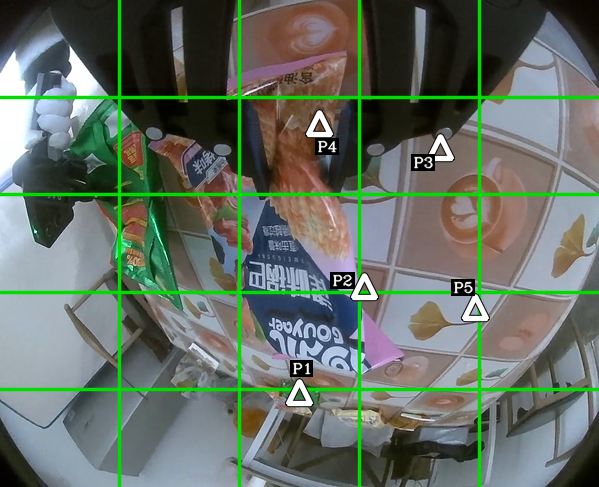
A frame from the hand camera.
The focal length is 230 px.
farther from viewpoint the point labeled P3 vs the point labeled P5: The point labeled P5
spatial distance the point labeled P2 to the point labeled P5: 0.09 metres
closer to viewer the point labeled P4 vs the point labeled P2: The point labeled P4
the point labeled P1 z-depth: 0.32 metres
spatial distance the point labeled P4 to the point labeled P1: 0.37 metres
